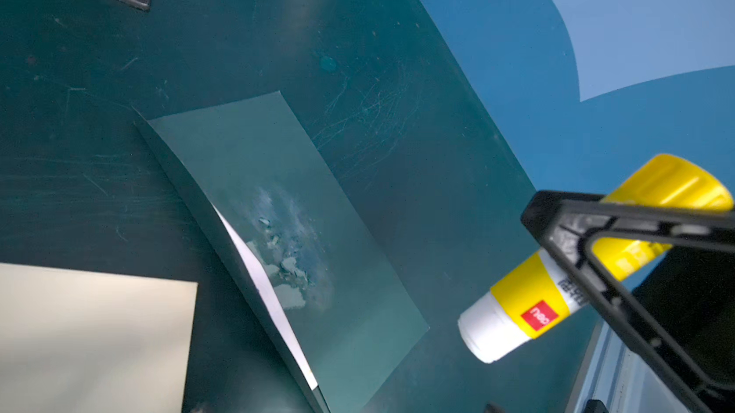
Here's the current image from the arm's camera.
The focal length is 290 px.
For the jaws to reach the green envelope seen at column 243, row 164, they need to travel 7.1 centimetres to the left, 3.8 centimetres up and 14.2 centimetres forward.
